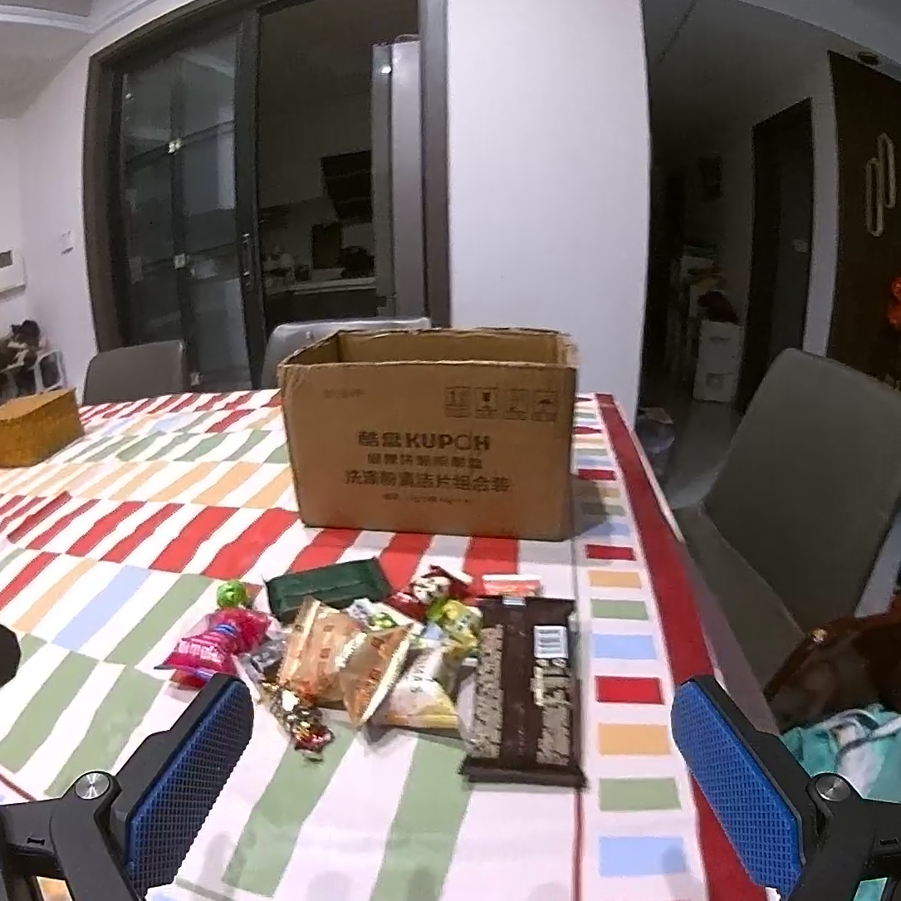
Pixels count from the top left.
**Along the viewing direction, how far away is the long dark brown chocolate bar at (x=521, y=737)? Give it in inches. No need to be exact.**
Roughly 9in.

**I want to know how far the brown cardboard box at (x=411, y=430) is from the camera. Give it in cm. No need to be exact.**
Depth: 38cm.

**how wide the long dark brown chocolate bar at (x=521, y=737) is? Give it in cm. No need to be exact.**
5cm, roughly.

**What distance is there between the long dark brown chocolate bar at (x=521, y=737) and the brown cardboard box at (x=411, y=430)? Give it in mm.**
Estimated: 235mm.

